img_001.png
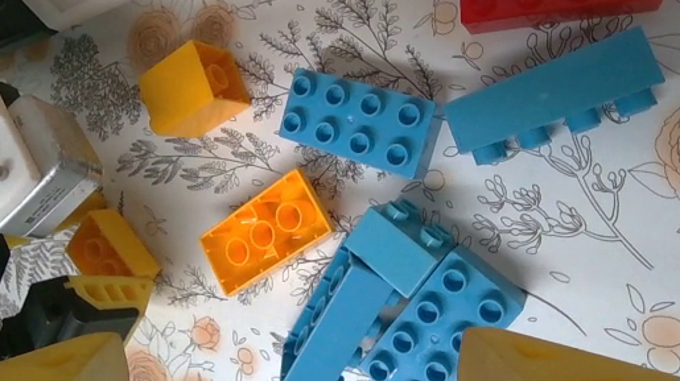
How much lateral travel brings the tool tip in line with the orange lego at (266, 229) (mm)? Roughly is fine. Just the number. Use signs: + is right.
-9

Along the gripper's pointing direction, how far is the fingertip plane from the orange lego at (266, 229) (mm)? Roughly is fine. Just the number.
129

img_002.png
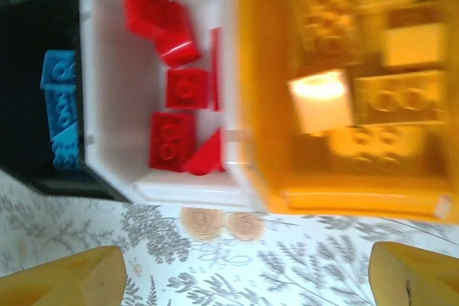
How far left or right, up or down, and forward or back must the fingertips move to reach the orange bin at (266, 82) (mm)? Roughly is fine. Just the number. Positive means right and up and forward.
(14, 12, 132)

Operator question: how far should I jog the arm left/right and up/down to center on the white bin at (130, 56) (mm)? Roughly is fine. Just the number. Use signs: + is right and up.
(-91, 14)

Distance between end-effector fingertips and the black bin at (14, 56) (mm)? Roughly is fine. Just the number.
313

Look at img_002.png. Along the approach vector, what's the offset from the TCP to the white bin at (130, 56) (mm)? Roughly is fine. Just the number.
201

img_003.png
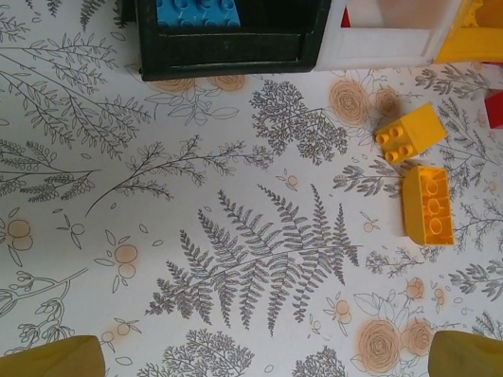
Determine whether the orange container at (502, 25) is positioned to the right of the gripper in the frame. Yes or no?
yes

